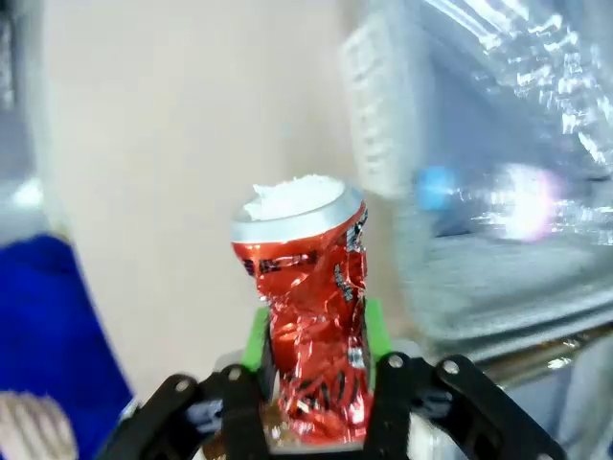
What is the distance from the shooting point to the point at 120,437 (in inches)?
3.07

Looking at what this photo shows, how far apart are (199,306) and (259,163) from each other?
14.9cm

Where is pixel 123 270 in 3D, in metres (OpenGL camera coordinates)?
(-0.187, -0.036, -0.320)

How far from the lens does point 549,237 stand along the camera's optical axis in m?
0.237

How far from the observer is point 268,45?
245mm

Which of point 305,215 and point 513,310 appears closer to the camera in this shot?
point 305,215

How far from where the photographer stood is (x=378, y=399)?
0.089m

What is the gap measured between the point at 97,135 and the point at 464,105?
1.066ft

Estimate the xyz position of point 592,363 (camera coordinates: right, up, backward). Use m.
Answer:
(0.330, -0.148, -0.282)

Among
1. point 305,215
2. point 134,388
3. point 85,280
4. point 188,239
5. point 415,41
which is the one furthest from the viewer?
point 134,388

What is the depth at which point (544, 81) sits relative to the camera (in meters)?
0.219

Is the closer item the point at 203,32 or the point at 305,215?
the point at 305,215

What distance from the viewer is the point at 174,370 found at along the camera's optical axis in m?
0.349

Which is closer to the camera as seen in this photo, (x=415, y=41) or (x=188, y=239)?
(x=415, y=41)

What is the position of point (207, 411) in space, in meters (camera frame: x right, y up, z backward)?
(-0.032, -0.057, -0.100)

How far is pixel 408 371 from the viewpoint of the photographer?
101 millimetres

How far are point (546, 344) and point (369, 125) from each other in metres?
0.242

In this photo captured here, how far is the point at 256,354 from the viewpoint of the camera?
0.386 ft

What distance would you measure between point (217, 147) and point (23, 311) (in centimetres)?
37.2

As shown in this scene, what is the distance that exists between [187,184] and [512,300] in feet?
0.908

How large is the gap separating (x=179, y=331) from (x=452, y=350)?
0.849 feet

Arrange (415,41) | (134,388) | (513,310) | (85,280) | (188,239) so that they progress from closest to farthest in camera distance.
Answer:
(513,310), (415,41), (188,239), (85,280), (134,388)

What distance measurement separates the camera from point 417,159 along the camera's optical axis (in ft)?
0.823
